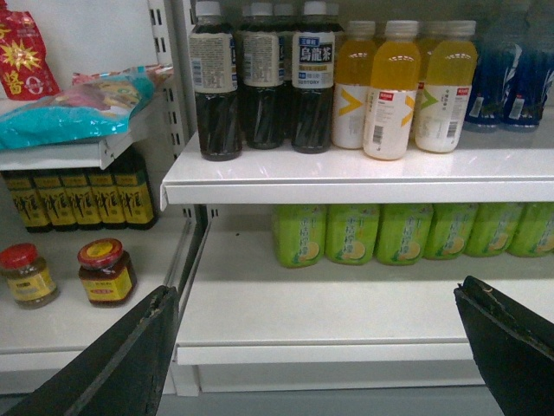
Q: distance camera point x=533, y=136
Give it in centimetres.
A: 63.2 centimetres
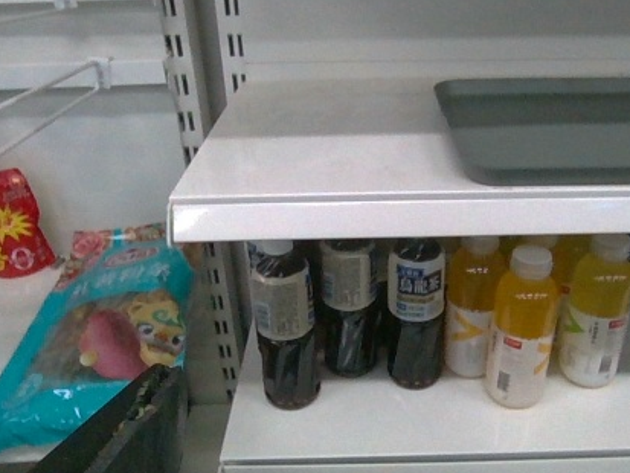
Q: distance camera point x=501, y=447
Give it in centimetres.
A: 62.0 centimetres
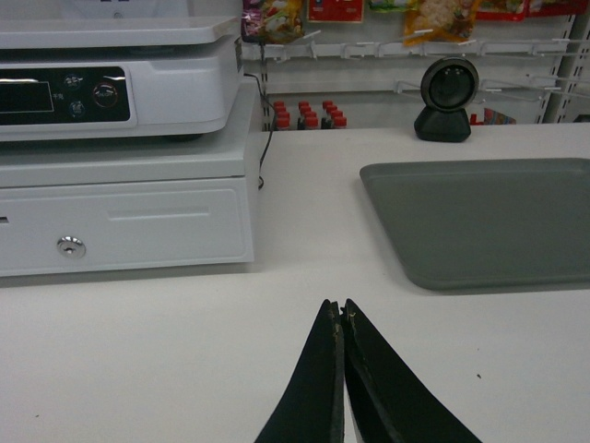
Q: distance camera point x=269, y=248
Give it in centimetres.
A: 37.7 centimetres
